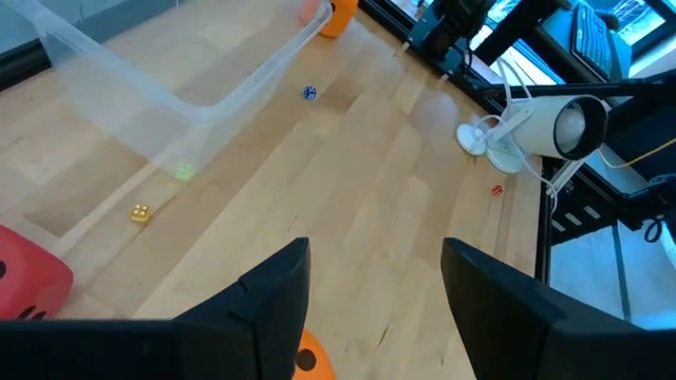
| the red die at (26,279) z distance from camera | 22.6 centimeters |
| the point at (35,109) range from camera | 34.9 centimeters |
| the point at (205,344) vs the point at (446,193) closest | The point at (205,344) |
